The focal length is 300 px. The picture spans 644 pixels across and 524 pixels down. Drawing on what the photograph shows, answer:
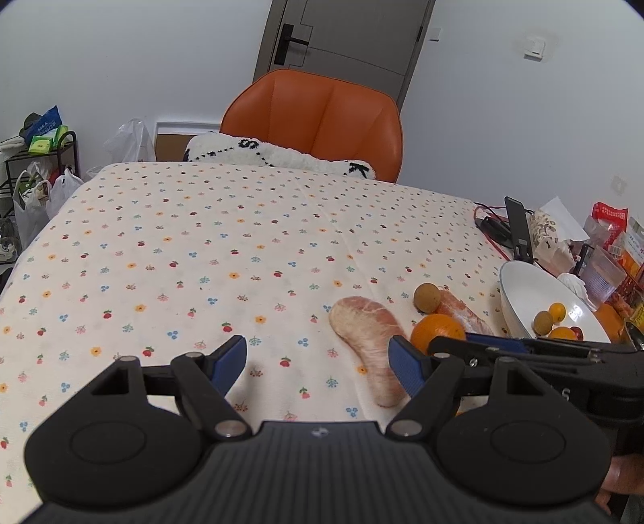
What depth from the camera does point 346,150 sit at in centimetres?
73.8

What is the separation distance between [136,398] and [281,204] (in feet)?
1.025

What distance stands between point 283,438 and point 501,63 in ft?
4.784

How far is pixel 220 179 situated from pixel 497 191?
1.080 meters

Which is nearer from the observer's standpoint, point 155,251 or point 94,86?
point 155,251

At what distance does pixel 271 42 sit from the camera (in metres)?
1.194

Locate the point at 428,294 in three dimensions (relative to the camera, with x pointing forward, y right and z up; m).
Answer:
(0.250, 0.096, -0.022)

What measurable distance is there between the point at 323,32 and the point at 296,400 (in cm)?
168.5

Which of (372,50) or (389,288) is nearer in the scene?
(389,288)

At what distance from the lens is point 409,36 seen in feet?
4.273

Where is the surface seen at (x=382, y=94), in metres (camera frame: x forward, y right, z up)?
(0.702, 0.173, 0.475)

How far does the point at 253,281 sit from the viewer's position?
0.238 metres

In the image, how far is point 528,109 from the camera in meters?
0.809

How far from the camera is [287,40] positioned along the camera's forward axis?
120.6cm

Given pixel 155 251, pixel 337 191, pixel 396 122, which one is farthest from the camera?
pixel 396 122

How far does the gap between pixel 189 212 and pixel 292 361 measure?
20.2 centimetres

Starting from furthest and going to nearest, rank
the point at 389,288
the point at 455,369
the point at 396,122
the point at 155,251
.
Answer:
the point at 396,122
the point at 389,288
the point at 155,251
the point at 455,369

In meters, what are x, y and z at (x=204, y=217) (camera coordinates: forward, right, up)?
(0.295, -0.120, 0.054)

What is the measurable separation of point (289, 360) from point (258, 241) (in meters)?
0.133

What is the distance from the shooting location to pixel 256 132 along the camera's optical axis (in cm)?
71.9

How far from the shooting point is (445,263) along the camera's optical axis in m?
0.339

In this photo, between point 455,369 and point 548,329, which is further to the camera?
point 548,329

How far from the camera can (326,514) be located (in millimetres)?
37
